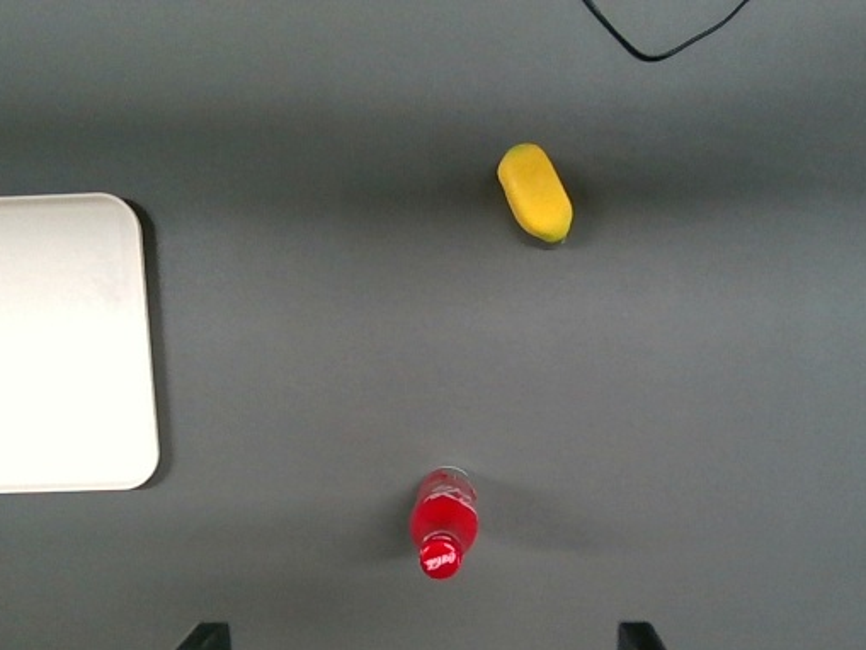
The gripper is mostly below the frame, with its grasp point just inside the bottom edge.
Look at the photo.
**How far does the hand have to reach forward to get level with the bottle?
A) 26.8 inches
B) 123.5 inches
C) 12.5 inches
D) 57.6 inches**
C

